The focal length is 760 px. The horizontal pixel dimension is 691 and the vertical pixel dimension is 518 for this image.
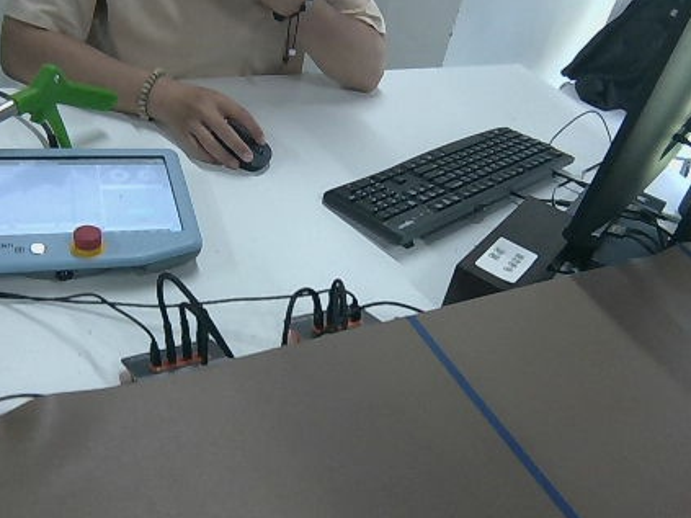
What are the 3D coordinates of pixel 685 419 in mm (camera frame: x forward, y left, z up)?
(679, -301, -142)

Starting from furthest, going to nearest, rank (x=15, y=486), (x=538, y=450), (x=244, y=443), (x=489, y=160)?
1. (x=489, y=160)
2. (x=538, y=450)
3. (x=244, y=443)
4. (x=15, y=486)

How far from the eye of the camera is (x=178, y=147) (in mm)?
1070

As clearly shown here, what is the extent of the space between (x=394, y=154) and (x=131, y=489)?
0.782m

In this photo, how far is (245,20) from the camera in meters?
1.223

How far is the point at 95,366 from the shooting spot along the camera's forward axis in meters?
0.722

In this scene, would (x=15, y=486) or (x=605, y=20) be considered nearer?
(x=15, y=486)

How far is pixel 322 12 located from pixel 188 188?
16.26 inches

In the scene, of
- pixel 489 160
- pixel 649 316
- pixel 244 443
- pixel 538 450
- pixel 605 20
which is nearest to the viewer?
pixel 244 443

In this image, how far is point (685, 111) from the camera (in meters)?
0.868

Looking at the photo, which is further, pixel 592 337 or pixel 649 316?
pixel 649 316

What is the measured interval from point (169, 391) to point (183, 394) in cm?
1.2

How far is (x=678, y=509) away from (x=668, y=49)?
1.299ft

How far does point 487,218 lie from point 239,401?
600mm

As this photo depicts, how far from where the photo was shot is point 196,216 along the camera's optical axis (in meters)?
0.951

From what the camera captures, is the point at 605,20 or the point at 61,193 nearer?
the point at 61,193

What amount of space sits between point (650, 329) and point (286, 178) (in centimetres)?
52.0

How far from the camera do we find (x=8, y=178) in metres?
0.879

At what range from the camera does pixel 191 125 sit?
1.059m

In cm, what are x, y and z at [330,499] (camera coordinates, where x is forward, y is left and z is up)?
(53.5, 1.0, -17.0)

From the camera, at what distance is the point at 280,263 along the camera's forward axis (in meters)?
0.908

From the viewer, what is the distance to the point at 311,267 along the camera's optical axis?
917 mm

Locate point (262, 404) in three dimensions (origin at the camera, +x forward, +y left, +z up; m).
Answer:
(0.589, 0.065, -0.113)
